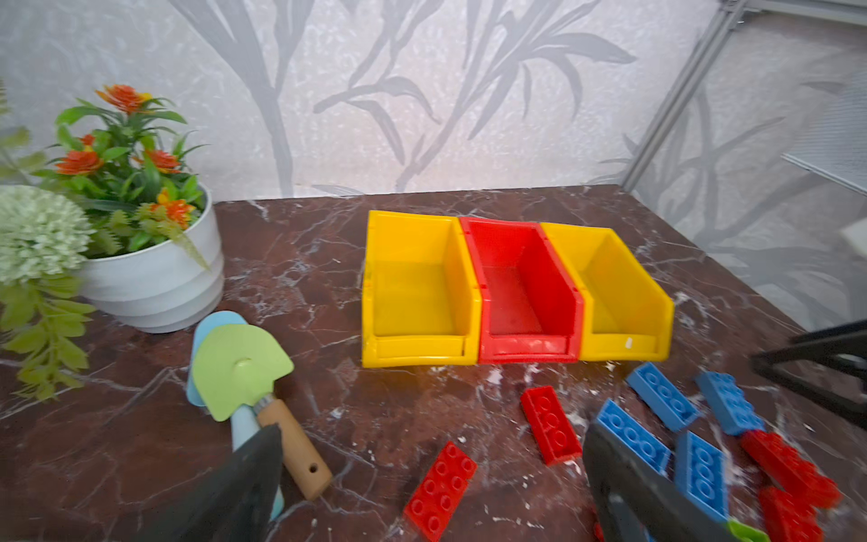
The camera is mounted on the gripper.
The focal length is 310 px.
1. Distance and direction, both horizontal and vertical, from the gripper's aim to the long red lego at (x=438, y=495)? (Unit: cm)
0.7 cm right; 17.5 cm down
2. What's the sideways correction so the jaws line up with the green trowel at (x=239, y=364)? (Unit: cm)
17.7 cm left
3. you're the gripper. is the blue brick at (x=664, y=398) less than 60 cm from your fingertips?
Yes
